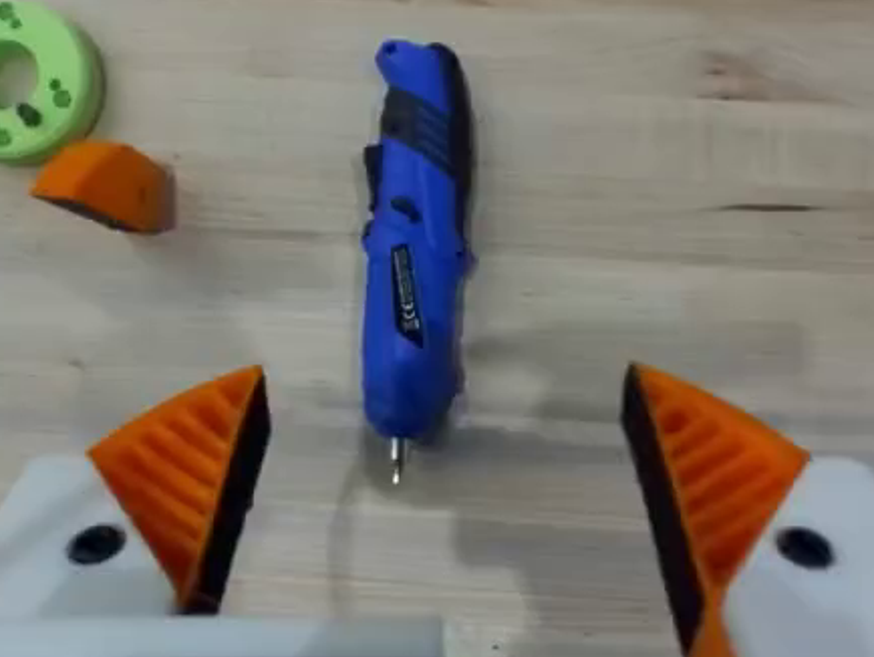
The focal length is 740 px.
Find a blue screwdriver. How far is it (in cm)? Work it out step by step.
Pixel: (417, 236)
Opposite edges: (408, 440), (423, 44)
Size in pixels = √((423 − 408)² + (440 − 44)²) = 396 px
Real size ≈ 20.0 cm
Depth = focal length × real size ÷ size in pixels = 740 × 20.0 ÷ 396 = 37.4 cm
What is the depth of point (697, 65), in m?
0.402
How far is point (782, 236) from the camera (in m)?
0.398
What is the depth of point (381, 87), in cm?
40.7
